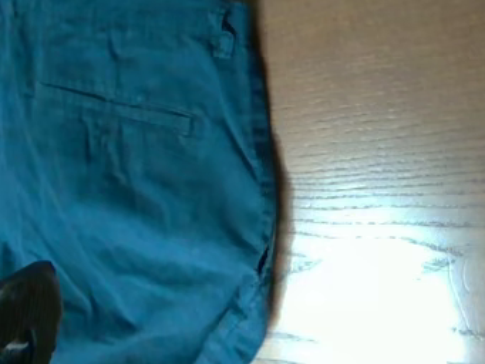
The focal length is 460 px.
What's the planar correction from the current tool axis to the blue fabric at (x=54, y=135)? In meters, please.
0.186 m left; 0.088 m down
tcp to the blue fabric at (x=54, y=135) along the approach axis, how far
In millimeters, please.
262 mm
